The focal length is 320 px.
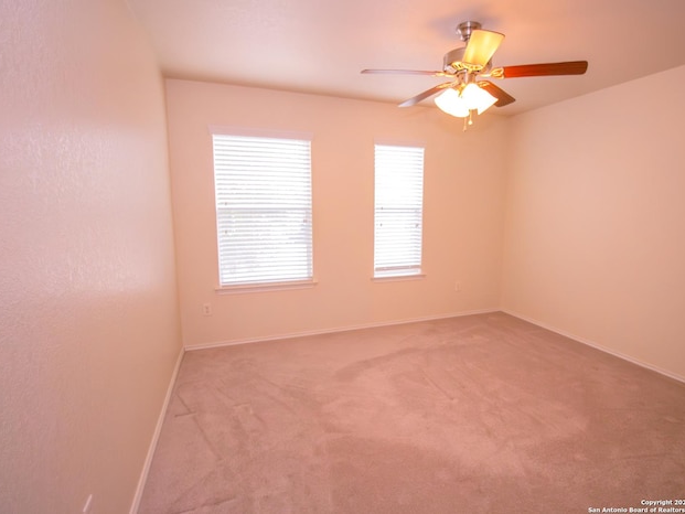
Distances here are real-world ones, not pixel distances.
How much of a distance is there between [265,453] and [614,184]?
12.8ft

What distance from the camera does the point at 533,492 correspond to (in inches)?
66.4

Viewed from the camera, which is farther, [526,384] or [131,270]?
[526,384]

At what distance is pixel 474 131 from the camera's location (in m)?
4.21

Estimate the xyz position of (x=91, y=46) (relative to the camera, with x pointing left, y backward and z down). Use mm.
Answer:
(1035, -1317, -864)

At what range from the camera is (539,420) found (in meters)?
2.25

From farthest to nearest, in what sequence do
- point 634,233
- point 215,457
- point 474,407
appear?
point 634,233 > point 474,407 > point 215,457

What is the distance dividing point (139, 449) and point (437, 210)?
147 inches

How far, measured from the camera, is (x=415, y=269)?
165 inches

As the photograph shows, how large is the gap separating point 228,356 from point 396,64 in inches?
121

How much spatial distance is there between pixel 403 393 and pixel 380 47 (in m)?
2.67

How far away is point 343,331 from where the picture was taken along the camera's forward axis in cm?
389

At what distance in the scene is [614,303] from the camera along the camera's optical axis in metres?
3.30

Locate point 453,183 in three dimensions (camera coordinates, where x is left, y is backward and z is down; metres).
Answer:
(-1.44, -4.20, -0.95)

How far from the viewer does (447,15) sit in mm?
2030

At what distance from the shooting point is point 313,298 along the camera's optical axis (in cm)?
373

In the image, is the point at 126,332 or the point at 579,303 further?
the point at 579,303

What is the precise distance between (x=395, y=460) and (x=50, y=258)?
1.91 meters

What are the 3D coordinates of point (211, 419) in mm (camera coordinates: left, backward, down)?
(913, -2237, 1130)

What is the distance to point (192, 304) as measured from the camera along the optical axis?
331cm

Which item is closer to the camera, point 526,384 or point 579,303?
point 526,384

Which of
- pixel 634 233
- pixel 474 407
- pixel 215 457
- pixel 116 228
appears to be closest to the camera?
pixel 116 228

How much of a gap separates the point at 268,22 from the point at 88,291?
1949mm
